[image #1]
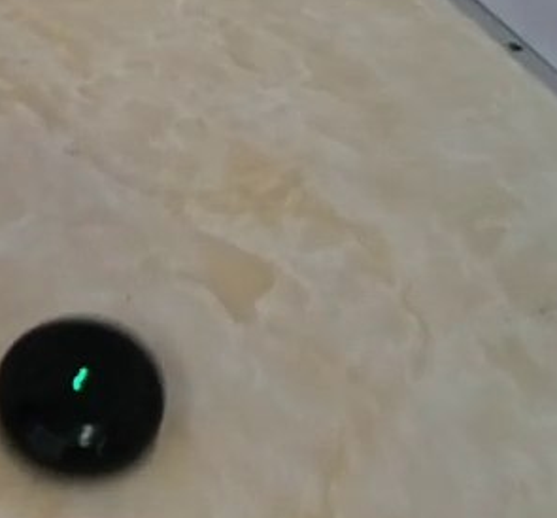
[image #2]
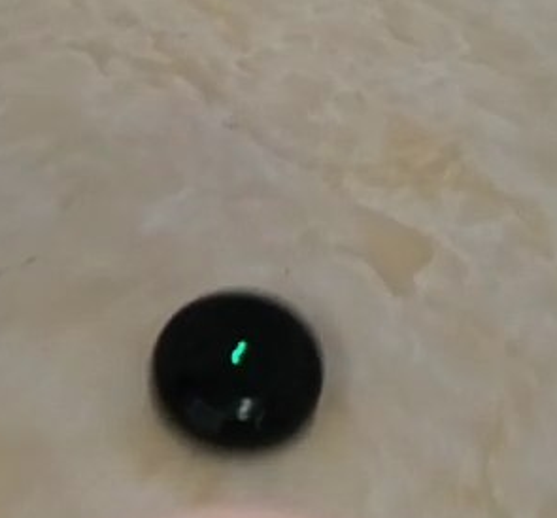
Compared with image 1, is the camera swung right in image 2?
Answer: No
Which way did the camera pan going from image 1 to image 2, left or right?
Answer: Left
